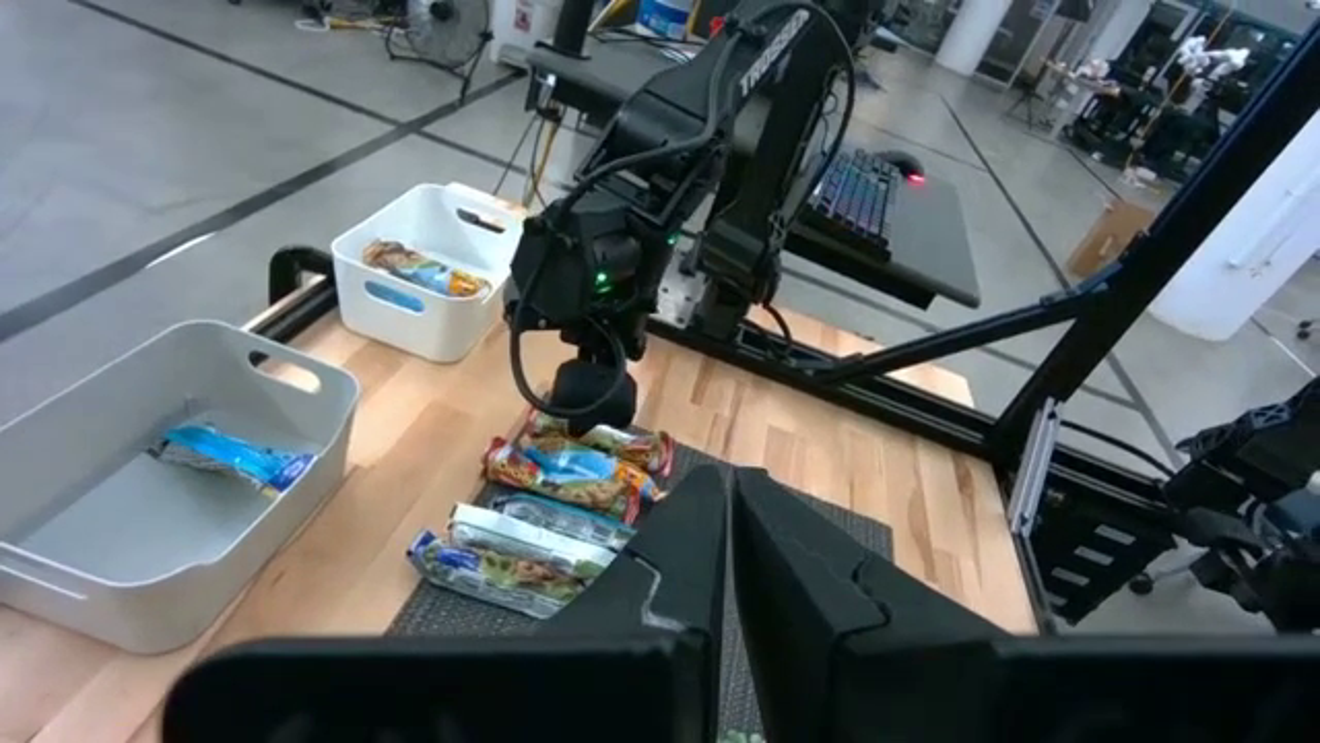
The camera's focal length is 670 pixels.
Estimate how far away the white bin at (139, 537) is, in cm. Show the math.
Real size ≈ 21.5 cm
Edge pixels: (102, 638), (220, 323)
Apparent size = √((220 − 102)² + (638 − 323)²) = 336 px
Distance from the camera = focal length × real size / apparent size = 670 × 21.5 / 336 = 42.9 cm
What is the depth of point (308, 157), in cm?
256.6
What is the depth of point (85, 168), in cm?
211.1
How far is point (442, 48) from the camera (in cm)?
351.5
